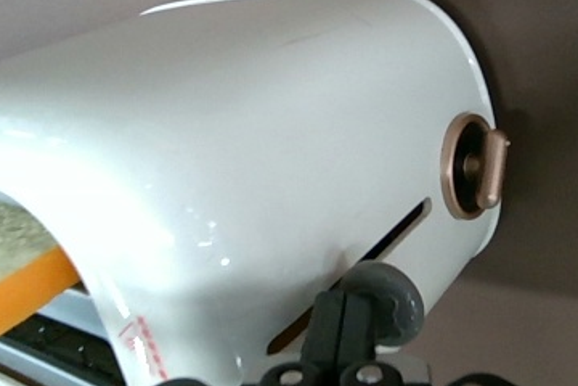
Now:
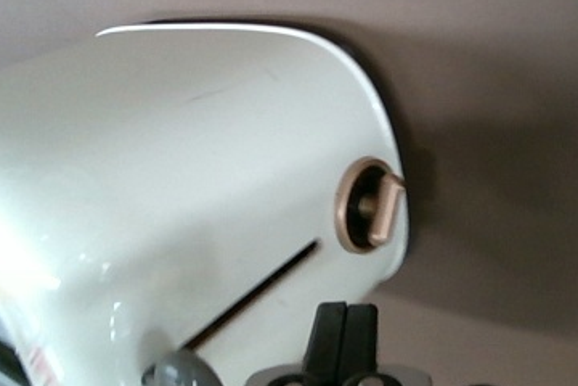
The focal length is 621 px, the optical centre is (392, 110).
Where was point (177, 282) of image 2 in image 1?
[295, 239]
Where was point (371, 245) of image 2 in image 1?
[479, 208]
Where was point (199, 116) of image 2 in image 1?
[295, 61]
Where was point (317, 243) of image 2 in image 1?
[424, 206]
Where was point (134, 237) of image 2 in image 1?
[246, 186]
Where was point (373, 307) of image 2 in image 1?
on the gripper
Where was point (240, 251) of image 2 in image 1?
[354, 208]
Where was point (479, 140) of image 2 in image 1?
out of view
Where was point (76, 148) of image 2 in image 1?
[167, 92]
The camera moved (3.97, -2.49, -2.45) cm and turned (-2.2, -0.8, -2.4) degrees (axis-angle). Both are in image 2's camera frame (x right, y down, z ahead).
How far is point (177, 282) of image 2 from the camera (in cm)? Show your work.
In image 1: (295, 239)
Lens distortion: small
Without the rotation = (295, 239) rotated by (2.2, 0.8, 2.4) degrees = (300, 210)
Disparity in x = 300 - 177 = 123 px
Pixels from centre = 300 - 392 = -92 px
Depth = (focal length * move right - pixels from centre * move ahead) / disparity = (621 * 3.97 - (-92) * (-2.45)) / 123 = (2465.37 - 225.4) / 123 = 2239.97 / 123 = 18.2 cm
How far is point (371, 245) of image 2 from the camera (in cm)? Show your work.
In image 1: (479, 208)
Lens distortion: small
Without the rotation = (479, 208) rotated by (2.2, 0.8, 2.4) degrees = (484, 188)
Disparity in x = 484 - 371 = 113 px
Pixels from centre = 484 - 392 = 92 px
Depth = (focal length * move right - pixels from centre * move ahead) / disparity = (621 * 3.97 - 92 * (-2.45)) / 113 = (2465.37 - (-225.4)) / 113 = 2690.77 / 113 = 23.8 cm
